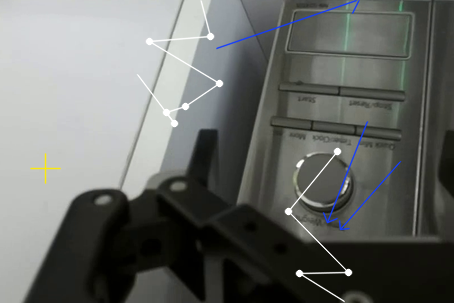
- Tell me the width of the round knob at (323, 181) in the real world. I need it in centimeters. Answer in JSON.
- {"value_cm": 2.9}
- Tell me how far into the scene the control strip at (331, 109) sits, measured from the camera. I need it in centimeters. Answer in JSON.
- {"value_cm": 23.0}
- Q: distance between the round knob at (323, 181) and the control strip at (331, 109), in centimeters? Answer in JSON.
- {"value_cm": 4.6}
